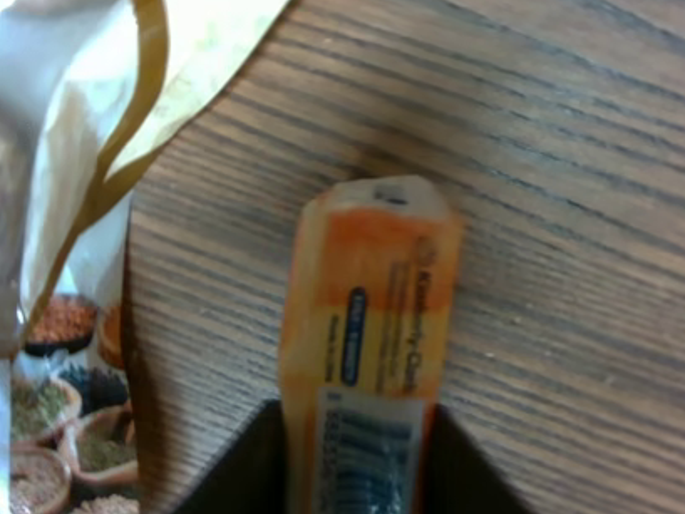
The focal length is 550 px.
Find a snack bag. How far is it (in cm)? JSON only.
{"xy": [362, 342], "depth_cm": 7.5}
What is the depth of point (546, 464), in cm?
13.2
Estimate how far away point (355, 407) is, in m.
0.075
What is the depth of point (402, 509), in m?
0.074
